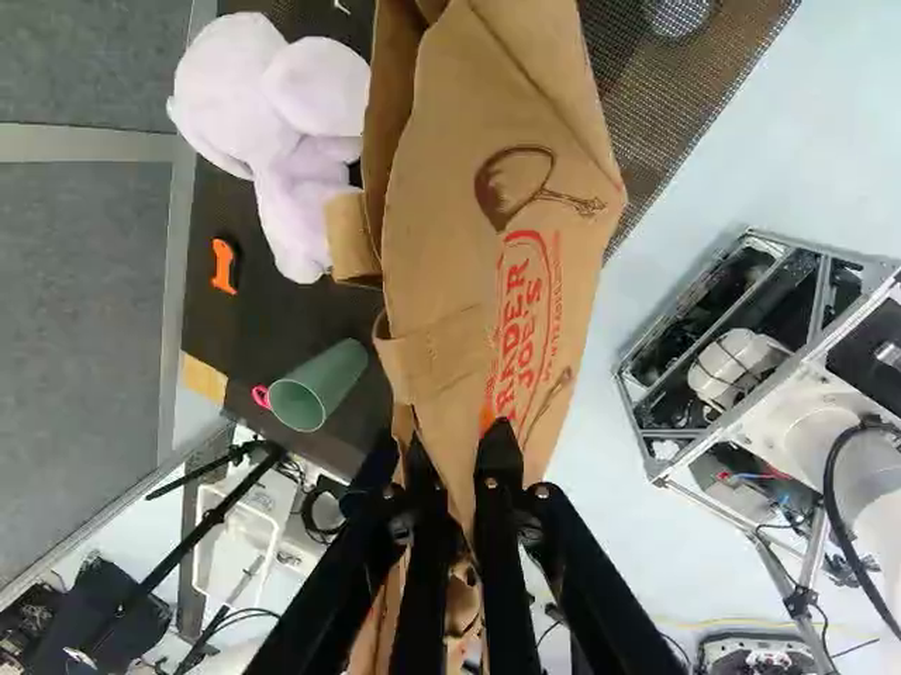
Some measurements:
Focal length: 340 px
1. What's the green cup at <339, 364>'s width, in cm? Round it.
About 8 cm.
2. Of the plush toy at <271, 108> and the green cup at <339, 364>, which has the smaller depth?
The plush toy.
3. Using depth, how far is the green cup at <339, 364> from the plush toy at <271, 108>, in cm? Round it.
About 34 cm.
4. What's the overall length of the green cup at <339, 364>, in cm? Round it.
About 17 cm.
